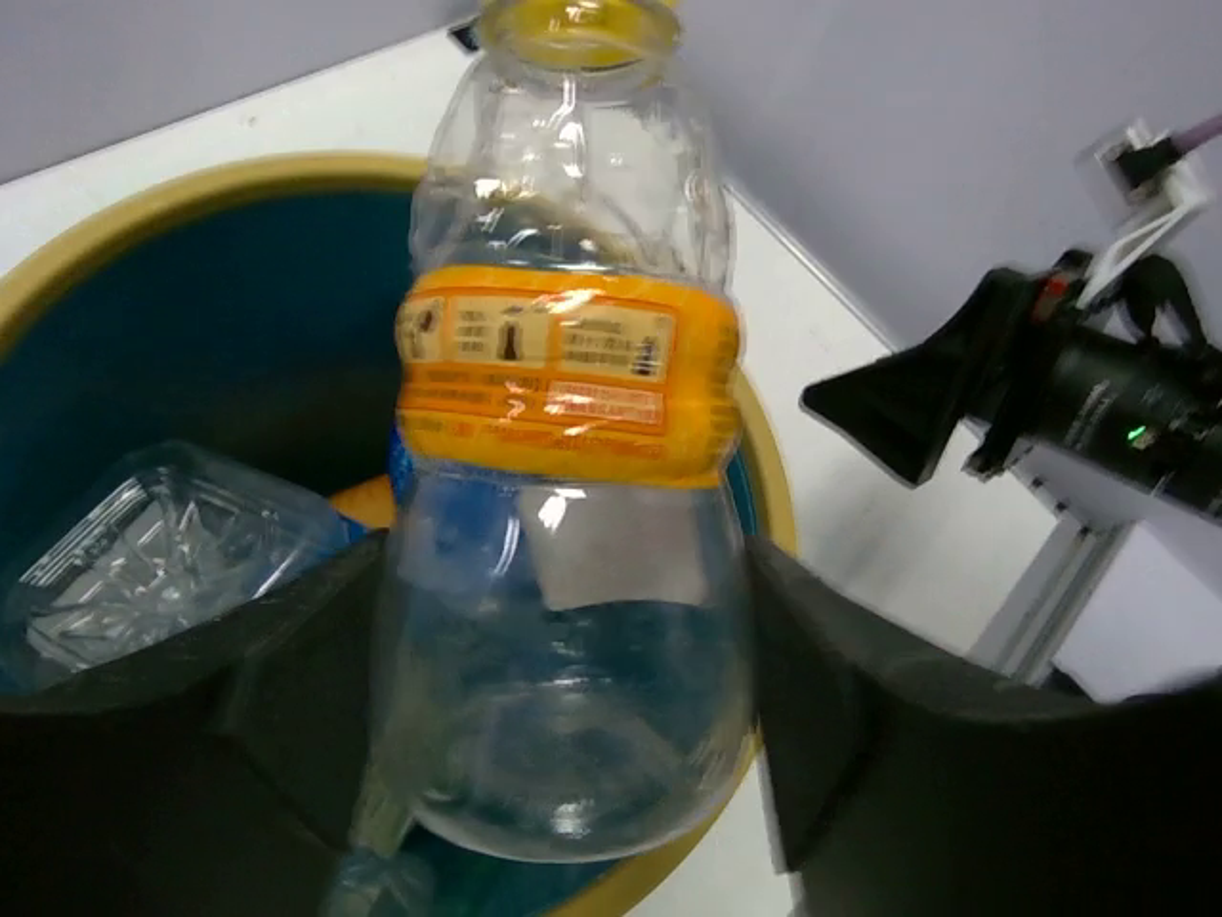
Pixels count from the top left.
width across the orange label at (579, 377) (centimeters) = 2.8
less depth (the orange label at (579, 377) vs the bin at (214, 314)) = orange label
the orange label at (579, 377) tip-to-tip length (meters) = 0.048
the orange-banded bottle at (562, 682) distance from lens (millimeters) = 110
